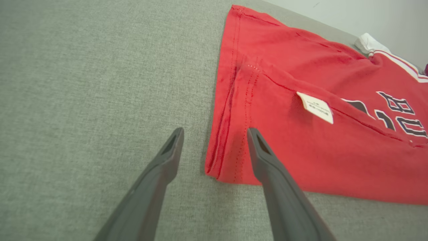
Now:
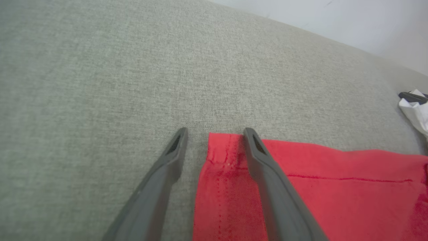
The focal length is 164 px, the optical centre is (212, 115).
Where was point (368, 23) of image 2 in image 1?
[343, 27]
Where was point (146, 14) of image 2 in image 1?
out of view
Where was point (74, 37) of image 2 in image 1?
out of view
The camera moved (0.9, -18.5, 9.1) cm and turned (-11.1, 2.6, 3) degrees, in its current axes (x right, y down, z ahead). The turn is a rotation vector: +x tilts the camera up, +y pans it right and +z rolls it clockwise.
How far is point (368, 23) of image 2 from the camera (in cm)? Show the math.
Same point in image 1: (343, 27)
Lens distortion: too large to triangulate
Depth ~ 38.3 cm
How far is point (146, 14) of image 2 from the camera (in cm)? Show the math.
Same point in image 1: out of view, so can't triangulate
Depth ~ 12.5 cm
